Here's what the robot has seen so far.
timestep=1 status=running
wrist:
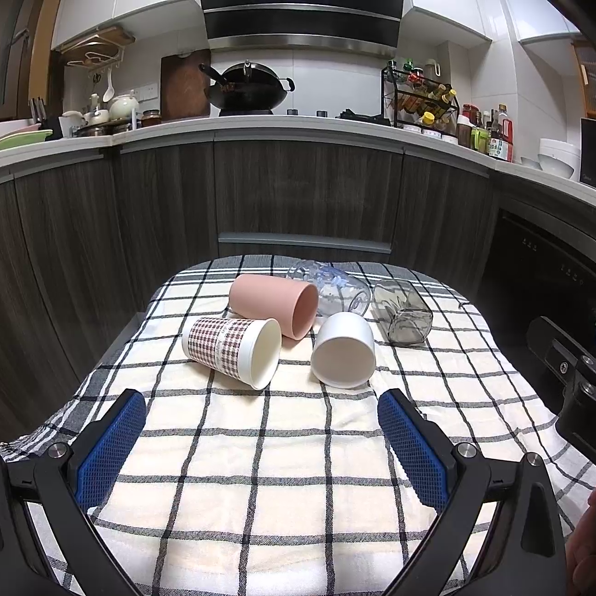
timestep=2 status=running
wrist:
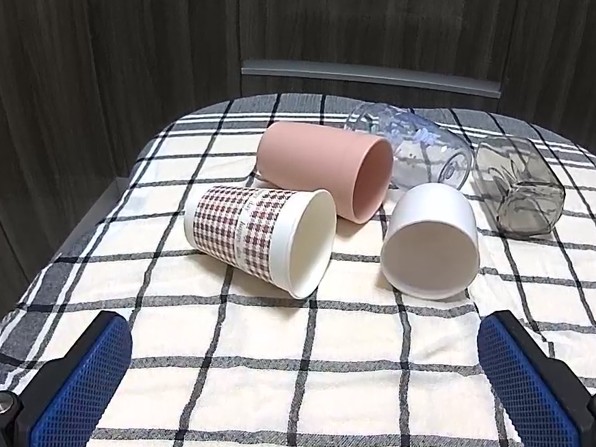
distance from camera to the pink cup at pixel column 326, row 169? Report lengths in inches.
about 12.8 inches
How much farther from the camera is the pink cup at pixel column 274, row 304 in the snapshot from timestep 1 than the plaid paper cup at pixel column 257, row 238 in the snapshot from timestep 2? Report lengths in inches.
3.1 inches
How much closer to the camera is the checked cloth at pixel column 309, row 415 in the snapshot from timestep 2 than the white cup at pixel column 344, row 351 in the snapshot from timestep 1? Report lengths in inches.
2.3 inches
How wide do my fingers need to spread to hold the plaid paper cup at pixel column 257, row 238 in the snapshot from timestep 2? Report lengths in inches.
about 2.2 inches
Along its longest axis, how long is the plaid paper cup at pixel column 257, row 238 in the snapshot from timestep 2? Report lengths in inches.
about 4.0 inches
